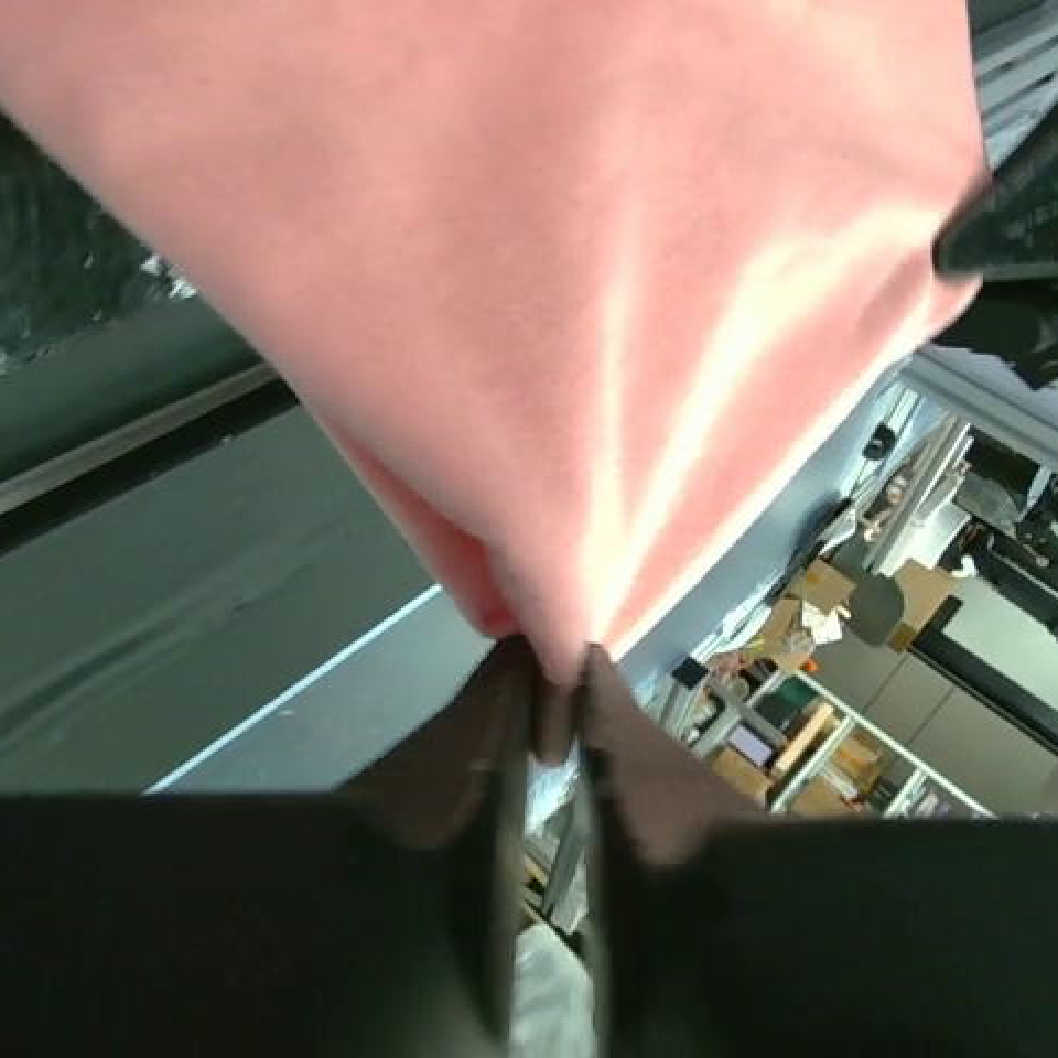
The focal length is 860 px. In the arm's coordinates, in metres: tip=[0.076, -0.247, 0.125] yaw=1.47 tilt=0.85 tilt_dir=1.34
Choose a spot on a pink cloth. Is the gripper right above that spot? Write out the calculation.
Pink cloth: at (576, 263)
Going straight down, the gripper lands at: (163, 330)
Gap right in the picture ≈ 0.045 m
Gap up in the picture ≈ 0.037 m
Picture right, in the arm's axes = (cos(yaw), sin(yaw)) = (cos(1.47), sin(1.47)) = (0.101, 0.995)
Picture up, in the arm's axes = (-sin(yaw), cos(yaw)) = (-0.995, 0.101)
Move = gap right · picture right + gap up · picture up = 0.045 · (0.101, 0.995) + 0.037 · (-0.995, 0.101) = (-0.032, 0.049) m
Target = tip + move = (0.076, -0.247) + (-0.032, 0.049) = (0.044, -0.198) m
Length of the move = √((-0.032)² + 0.049²) = 0.059 m
Lined up (within 0.02 m)? 0.059 ≥ 0.02, so no
